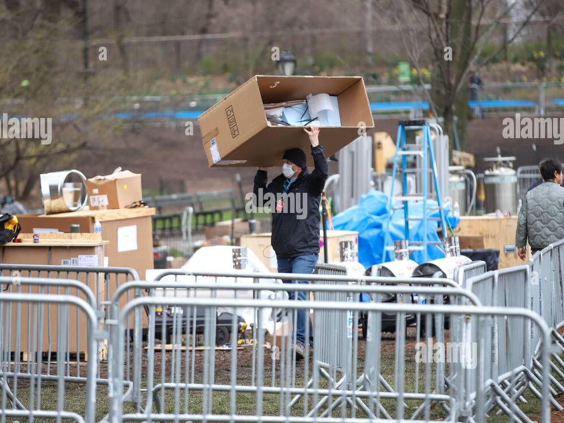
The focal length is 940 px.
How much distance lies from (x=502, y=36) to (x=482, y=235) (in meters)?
26.8

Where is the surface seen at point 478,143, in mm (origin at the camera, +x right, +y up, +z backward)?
(7136, 2464, -34103)

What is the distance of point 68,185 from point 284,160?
11.1 ft

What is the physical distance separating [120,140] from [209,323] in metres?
26.7

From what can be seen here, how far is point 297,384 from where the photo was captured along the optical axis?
8377 mm

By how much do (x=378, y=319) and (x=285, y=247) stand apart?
11.6 ft

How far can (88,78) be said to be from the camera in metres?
27.7

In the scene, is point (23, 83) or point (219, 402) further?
point (23, 83)

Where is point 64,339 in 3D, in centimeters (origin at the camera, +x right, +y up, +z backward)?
(-163, -96, -699)

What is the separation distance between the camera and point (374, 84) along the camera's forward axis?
1515 inches

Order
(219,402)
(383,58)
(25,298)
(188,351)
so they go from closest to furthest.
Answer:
(25,298) → (188,351) → (219,402) → (383,58)

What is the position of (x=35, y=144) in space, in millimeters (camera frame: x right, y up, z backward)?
(-6778, 1855, -25799)

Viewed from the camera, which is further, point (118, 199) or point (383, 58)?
point (383, 58)

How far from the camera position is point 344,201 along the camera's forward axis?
695 inches

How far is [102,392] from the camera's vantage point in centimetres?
813

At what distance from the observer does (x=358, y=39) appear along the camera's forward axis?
1856 inches

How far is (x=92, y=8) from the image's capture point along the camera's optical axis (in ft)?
113

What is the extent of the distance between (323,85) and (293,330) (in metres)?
3.71

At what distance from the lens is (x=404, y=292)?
6007 mm

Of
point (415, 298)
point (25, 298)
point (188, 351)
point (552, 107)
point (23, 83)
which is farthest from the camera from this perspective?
point (552, 107)

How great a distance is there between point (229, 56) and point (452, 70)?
28.6 meters

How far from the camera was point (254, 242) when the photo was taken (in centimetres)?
1290

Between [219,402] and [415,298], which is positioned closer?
[219,402]
